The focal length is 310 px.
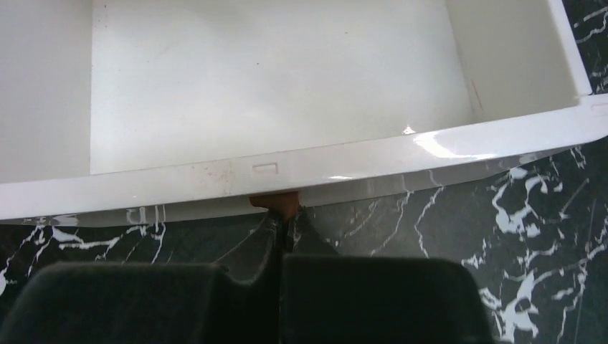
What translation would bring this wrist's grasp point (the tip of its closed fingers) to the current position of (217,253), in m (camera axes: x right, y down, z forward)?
(-0.043, 0.028, 0.031)

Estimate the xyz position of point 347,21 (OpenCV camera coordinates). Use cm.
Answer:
(2.8, -10.1, 20.5)

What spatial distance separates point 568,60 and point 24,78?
24.3 centimetres

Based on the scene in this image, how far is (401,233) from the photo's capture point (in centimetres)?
17.8

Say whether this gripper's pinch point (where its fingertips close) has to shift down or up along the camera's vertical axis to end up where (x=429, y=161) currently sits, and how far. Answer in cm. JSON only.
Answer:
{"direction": "up", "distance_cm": 2.2}

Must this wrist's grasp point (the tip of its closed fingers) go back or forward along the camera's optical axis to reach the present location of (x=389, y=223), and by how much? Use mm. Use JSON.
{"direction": "forward", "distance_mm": 30}

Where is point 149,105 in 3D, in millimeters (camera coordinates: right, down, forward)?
(-98, -44, 195)

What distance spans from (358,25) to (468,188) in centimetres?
12.4

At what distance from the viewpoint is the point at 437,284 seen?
1.28 inches

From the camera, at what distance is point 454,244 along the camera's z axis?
6.91 inches

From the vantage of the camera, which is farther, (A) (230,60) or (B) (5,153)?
(A) (230,60)

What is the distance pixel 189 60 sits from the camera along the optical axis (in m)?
0.200

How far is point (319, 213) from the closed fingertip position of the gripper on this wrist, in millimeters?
37

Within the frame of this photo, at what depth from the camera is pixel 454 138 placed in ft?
0.361

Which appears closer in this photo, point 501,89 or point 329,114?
point 501,89

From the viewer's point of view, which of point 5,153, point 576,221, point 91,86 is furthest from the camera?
point 91,86

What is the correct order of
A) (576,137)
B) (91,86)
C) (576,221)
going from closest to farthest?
1. (576,137)
2. (576,221)
3. (91,86)

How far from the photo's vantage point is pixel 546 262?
0.562 ft

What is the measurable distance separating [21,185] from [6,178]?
0.039m

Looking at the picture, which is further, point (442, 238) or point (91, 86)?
point (91, 86)

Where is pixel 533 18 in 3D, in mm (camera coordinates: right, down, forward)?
(99, -67, 132)

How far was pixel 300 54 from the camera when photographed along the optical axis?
0.652 ft

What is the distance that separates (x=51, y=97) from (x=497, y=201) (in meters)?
0.256

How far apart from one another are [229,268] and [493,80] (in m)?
0.165

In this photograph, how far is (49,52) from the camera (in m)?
0.170

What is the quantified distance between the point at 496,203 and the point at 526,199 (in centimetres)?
1.8

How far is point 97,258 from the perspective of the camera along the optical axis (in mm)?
182
